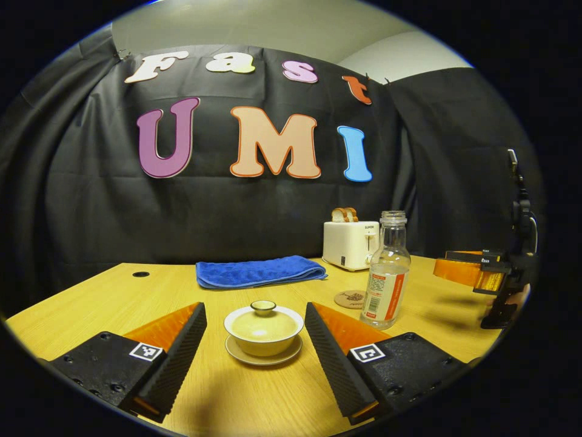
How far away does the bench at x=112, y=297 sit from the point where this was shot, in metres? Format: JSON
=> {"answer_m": 0.242}
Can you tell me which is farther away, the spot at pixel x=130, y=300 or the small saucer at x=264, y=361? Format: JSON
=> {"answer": "spot at pixel x=130, y=300"}
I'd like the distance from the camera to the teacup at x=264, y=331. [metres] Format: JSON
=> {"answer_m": 0.164}
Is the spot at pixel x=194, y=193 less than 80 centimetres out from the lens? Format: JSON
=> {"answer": true}
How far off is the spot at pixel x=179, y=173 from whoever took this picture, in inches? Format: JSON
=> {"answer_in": 22.7}
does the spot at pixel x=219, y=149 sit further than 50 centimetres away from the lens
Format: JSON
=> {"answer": true}
